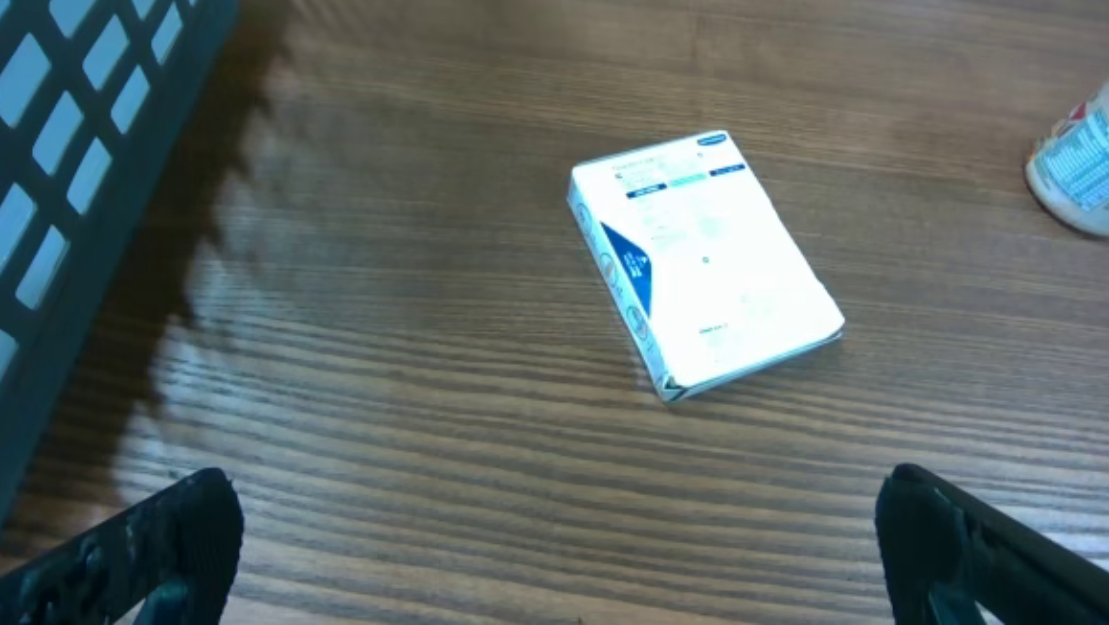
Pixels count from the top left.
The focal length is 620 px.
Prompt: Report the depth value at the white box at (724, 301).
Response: Approximately 24.9cm.

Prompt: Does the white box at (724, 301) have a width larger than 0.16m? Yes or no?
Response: no

